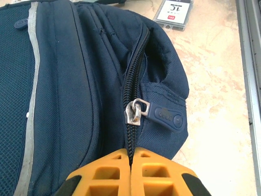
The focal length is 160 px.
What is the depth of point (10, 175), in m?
0.097
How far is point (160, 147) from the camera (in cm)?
10.4
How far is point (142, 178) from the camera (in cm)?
6.0
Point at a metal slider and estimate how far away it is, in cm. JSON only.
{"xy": [134, 112], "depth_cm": 8.8}
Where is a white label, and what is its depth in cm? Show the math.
Pixel: (174, 12)
Edge pixels: (161, 9), (187, 13)
Apparent span = √((187 − 161)² + (13 − 9)²) = 26 px
True span ≈ 4.8 cm
Distance from the camera = focal length × true span / apparent span = 160 × 4.8 / 26 = 29.5 cm
